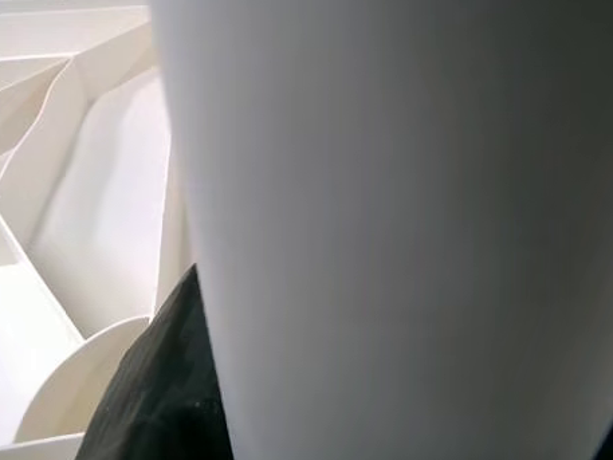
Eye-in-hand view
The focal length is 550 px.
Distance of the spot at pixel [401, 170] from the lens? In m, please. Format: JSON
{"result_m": 0.051}
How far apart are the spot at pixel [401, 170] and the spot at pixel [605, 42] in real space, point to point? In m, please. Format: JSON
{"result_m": 0.020}
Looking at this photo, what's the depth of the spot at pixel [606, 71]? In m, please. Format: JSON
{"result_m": 0.043}
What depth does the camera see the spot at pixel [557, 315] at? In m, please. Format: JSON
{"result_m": 0.057}
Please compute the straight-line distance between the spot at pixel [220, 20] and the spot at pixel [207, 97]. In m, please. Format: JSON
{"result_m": 0.008}
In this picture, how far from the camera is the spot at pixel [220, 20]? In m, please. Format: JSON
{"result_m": 0.048}
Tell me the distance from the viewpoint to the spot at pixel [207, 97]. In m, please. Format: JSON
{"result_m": 0.053}
